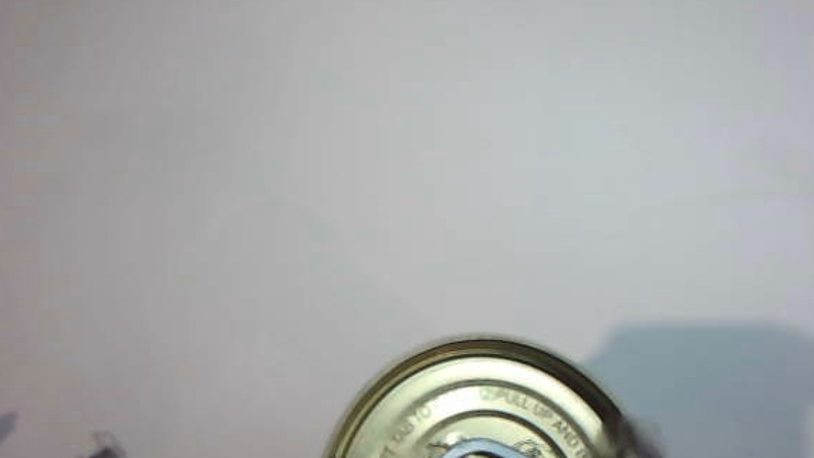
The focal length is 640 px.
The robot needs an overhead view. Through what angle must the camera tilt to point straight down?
31°
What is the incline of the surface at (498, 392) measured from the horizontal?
9°
